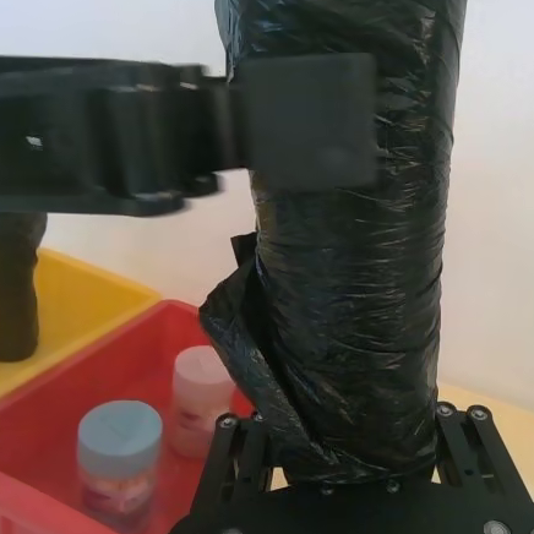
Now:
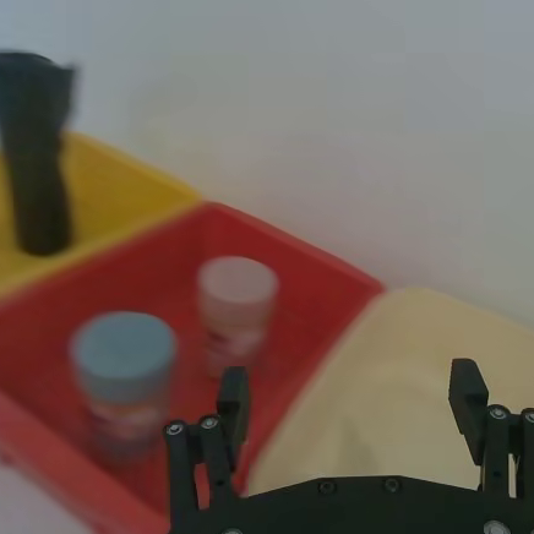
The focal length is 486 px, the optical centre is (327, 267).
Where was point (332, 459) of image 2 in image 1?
hidden
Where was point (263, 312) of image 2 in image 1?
[231, 390]
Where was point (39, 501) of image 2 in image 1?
out of view
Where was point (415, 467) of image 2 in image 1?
hidden
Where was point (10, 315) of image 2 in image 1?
[8, 415]
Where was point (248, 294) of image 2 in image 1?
[217, 376]
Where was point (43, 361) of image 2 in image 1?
[31, 457]
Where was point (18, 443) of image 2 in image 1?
[41, 520]
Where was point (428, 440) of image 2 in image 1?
hidden
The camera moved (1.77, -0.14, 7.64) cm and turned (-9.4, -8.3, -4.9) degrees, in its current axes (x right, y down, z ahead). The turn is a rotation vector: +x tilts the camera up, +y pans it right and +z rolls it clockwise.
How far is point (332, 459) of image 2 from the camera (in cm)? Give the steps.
Same point in image 1: hidden, so can't triangulate
Depth ≈ 32.5 cm
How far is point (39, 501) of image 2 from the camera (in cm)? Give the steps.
Same point in image 1: out of view, so can't triangulate
Depth ≈ 26.2 cm
